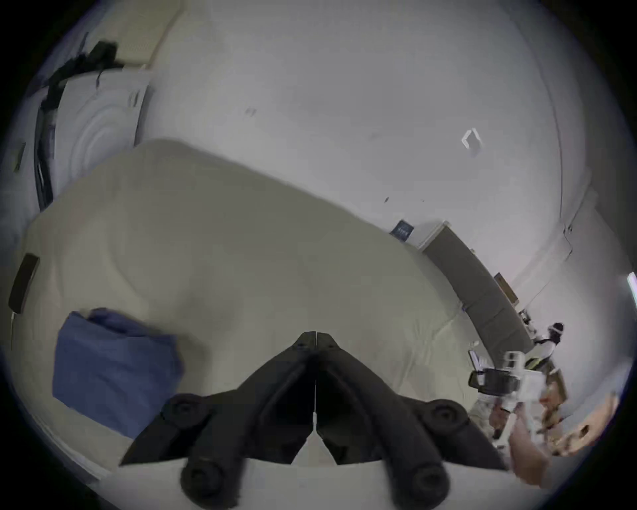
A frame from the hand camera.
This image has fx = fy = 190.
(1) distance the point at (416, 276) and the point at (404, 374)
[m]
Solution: 0.745 m.
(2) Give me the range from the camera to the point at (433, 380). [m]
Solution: 0.473 m.
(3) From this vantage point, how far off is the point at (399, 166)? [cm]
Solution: 104.6 cm.
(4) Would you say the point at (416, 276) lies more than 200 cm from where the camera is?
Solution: No.
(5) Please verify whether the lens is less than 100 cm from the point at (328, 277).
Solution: Yes.
